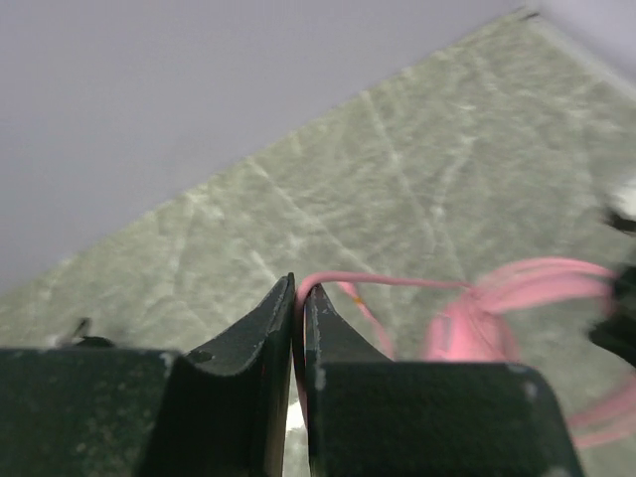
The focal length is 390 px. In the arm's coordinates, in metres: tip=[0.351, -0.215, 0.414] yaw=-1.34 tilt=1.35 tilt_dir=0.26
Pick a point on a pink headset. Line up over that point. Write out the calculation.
Pink headset: at (471, 332)
Where the gripper would land: (350, 393)
Error right in the image ≈ 0.113 m
Error up in the image ≈ 0.029 m
Image right, in the arm's axes = (cos(yaw), sin(yaw)) = (cos(-1.34), sin(-1.34)) = (0.229, -0.973)
Image up, in the arm's axes = (-sin(yaw), cos(yaw)) = (0.973, 0.229)
Move = error right · image right + error up · image up = 0.113 · (0.229, -0.973) + 0.029 · (0.973, 0.229) = (0.054, -0.103) m
Target = tip + move = (0.351, -0.215) + (0.054, -0.103) = (0.405, -0.318) m
Length of the move = √(0.054² + (-0.103)²) = 0.116 m
Lined up already (within 0.02 m)? 0.116 ≥ 0.02, so no
